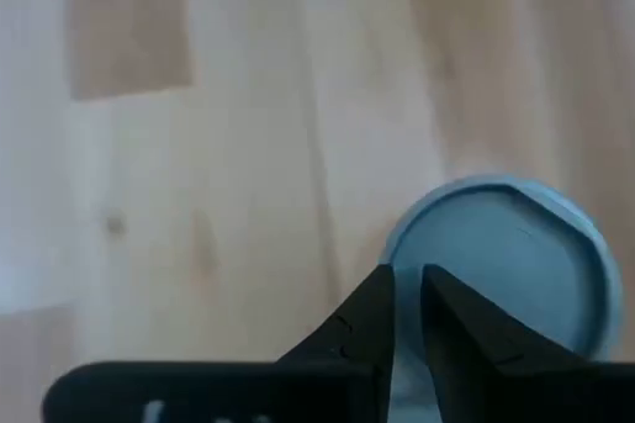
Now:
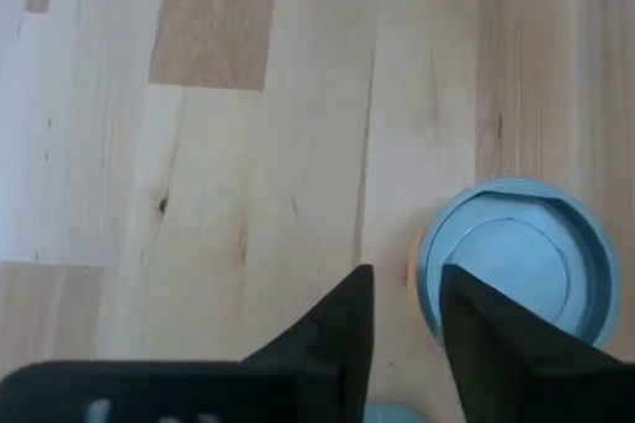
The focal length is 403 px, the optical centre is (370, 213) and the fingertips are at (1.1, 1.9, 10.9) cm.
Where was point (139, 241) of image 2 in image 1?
[101, 268]
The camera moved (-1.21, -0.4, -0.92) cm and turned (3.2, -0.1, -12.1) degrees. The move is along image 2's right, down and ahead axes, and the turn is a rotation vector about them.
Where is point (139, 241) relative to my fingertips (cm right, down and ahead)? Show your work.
Same point in image 1: (101, 268)
Lens distortion: small
Without the rotation = (101, 268) rotated by (-3.2, 0.1, 12.1) degrees = (93, 233)
Shift in x = 93 - 139 = -46 px
Pixels from centre = 93 - 370 = -277 px
Depth = (focal length * move right - pixels from centre * move ahead) / shift = (403 * (-1.21) - (-277) * (-0.92)) / (-46) = (-487.63 - 254.84) / (-46) = -742.47 / (-46) = 16.1 cm
Right of the camera = (x - centre x) * depth / focal length = (139 - 370) * 16.1 / 403 = -9.2 cm
Down from the camera = (y - centre y) * depth / focal length = (241 - 213) * 16.1 / 403 = 1.1 cm
From the fingertips = (right, down, depth) - fingertips = (-9.2, 1.1, 16.1) - (1.1, 1.9, 10.9) = (-10.3, -0.8, 5.2) cm
Would the fingertips close on that exact spot? no
